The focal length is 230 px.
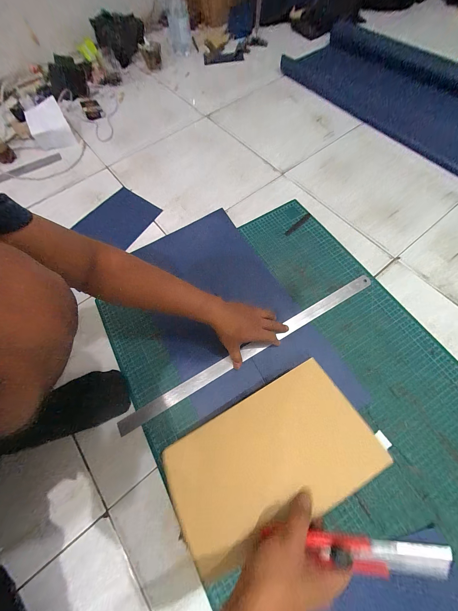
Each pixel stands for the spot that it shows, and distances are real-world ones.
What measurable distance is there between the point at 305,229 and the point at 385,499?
0.570 m

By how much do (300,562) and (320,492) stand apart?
0.271 feet

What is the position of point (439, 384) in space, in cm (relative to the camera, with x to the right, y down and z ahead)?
(40.9, 15.2, 43.7)

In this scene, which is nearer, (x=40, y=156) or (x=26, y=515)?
(x=26, y=515)

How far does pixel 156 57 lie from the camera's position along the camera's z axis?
32.92 inches

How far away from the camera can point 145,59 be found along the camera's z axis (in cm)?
82.0

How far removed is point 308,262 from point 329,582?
0.517m

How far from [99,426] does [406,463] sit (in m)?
0.558

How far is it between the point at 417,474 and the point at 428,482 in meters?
0.017

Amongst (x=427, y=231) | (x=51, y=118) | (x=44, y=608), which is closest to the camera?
(x=44, y=608)

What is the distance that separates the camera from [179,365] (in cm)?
47.0

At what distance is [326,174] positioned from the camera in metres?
0.664

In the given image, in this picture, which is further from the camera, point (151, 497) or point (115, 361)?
point (115, 361)

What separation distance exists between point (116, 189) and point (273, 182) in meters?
0.475

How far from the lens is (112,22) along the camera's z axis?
30.28 inches

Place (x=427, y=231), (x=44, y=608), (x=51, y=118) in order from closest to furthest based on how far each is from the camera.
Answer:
1. (x=44, y=608)
2. (x=427, y=231)
3. (x=51, y=118)

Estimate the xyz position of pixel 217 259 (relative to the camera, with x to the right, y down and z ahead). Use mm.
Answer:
(-28, -116, 563)

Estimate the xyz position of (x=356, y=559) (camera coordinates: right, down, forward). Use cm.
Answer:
(13.6, 27.2, 24.1)

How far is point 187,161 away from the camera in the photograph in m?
0.696

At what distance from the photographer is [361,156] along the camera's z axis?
65.6 centimetres

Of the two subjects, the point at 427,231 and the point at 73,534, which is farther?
the point at 427,231

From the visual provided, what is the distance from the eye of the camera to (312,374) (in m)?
0.376

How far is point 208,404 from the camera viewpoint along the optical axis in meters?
0.446
